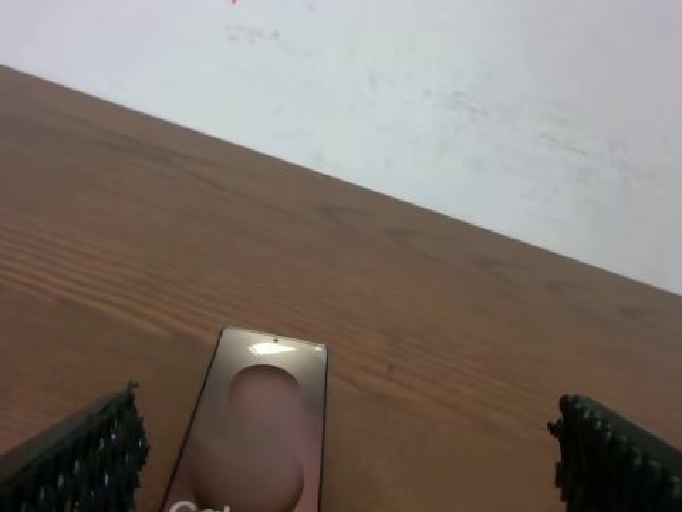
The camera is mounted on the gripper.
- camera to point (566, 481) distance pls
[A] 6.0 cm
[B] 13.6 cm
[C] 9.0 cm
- C
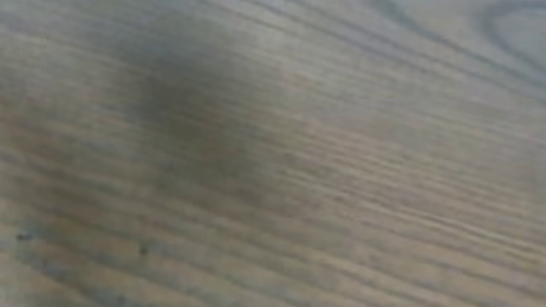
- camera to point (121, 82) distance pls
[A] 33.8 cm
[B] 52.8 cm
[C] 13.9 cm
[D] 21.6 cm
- A
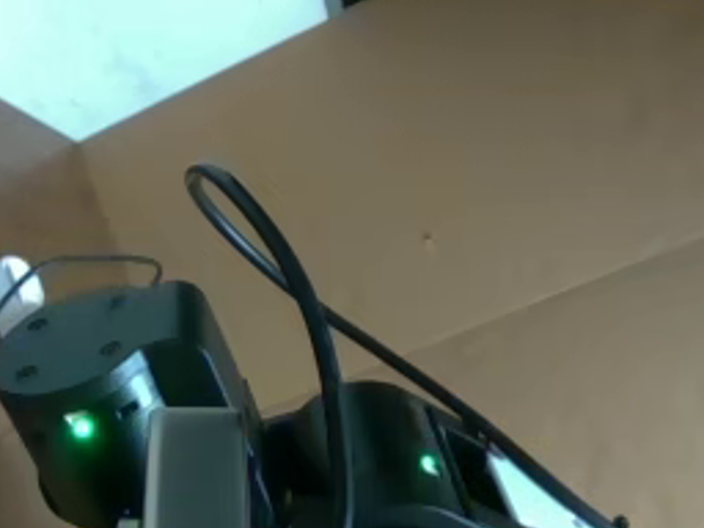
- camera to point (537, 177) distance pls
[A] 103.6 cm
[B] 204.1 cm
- A
